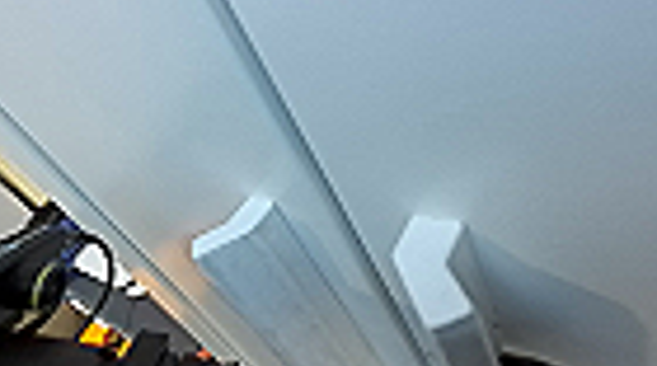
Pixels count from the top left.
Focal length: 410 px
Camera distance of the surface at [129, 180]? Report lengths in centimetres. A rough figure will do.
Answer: 25 cm
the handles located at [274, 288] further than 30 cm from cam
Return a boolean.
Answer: false
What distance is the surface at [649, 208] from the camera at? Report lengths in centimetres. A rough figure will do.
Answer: 8 cm
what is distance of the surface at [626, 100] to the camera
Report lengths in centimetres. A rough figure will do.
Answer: 7 cm
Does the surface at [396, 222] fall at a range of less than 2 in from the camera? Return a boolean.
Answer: false
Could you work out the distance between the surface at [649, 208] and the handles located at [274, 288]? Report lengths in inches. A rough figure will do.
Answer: 5 in
